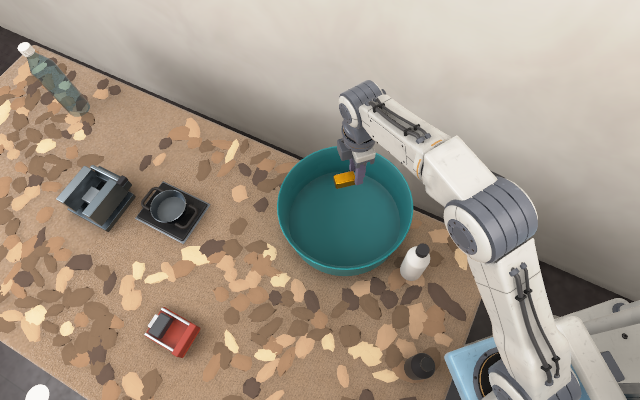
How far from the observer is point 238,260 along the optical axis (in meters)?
1.242

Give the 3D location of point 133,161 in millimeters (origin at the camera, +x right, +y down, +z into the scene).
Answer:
(-631, -130, 1403)

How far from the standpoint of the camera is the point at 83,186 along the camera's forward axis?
1.280 metres

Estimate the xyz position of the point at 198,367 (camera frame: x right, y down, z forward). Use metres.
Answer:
(-0.328, 0.452, 1.119)

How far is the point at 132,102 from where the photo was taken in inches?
59.44

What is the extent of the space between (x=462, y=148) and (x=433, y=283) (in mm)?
726

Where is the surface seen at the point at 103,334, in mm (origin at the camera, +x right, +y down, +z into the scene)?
(-607, 377, 1163)

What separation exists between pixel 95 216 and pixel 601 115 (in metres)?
1.465

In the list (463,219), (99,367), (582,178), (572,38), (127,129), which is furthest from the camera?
(127,129)

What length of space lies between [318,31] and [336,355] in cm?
101.5

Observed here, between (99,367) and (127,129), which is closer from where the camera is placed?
(99,367)

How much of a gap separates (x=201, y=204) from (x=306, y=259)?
396 mm

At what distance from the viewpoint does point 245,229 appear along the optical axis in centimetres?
128.3

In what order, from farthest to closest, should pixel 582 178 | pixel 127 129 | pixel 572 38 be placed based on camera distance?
1. pixel 127 129
2. pixel 582 178
3. pixel 572 38

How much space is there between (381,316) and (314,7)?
0.957 meters

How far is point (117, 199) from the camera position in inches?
50.70

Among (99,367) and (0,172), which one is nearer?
(99,367)

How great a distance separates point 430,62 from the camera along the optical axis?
126.2cm

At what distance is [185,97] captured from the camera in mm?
2313

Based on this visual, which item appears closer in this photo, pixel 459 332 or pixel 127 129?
pixel 459 332

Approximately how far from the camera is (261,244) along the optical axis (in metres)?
1.257

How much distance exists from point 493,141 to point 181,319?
114.7 cm

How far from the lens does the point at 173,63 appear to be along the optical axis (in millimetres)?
2047
